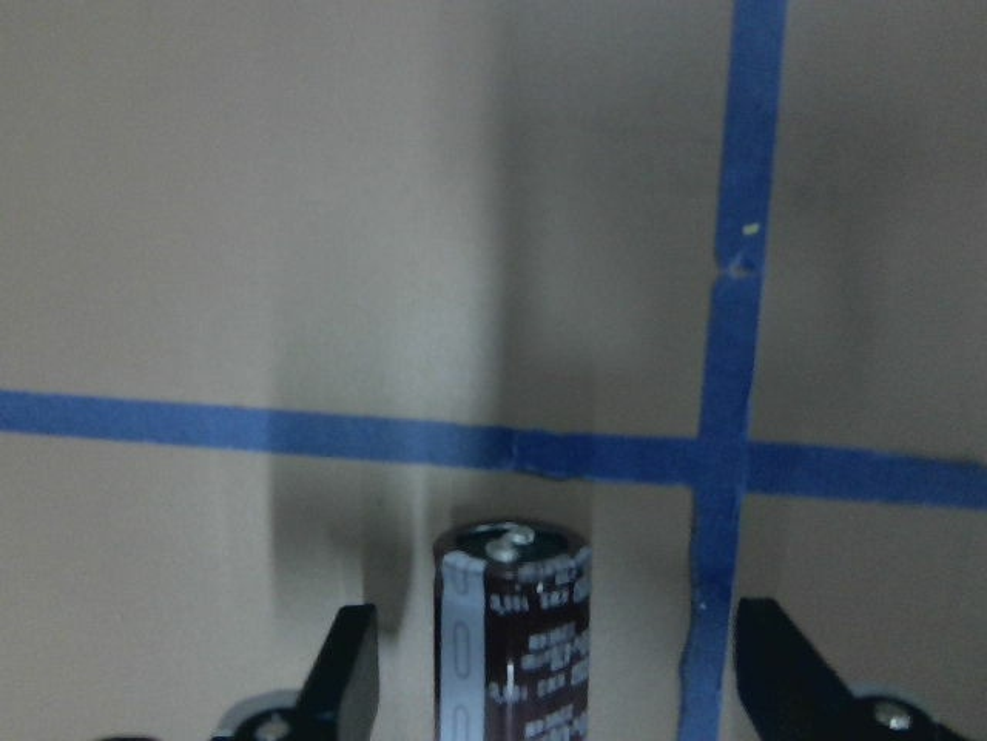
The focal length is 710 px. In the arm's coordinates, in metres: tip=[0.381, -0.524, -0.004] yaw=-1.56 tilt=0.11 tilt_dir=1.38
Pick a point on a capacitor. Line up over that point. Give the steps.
Capacitor: pixel (512, 578)
Spot straight below the gripper: (552, 629)
Error right in the image ~ -0.007 m
Error up in the image ~ 0.022 m
Image right, in the arm's axes = (cos(yaw), sin(yaw)) = (cos(-1.56), sin(-1.56)) = (0.011, -1.000)
Image up, in the arm's axes = (-sin(yaw), cos(yaw)) = (1.000, 0.011)
Move = error right * image right + error up * image up = -0.007 * (0.011, -1.000) + 0.022 * (1.000, 0.011) = (0.022, 0.007) m
New position = tip + move = (0.381, -0.524) + (0.022, 0.007) = (0.403, -0.517) m
Distance to move = sqrt(0.022**2 + 0.007**2) = 0.023 m
Lined up before the move (within 0.02 m)? 0.023 >= 0.02, so no
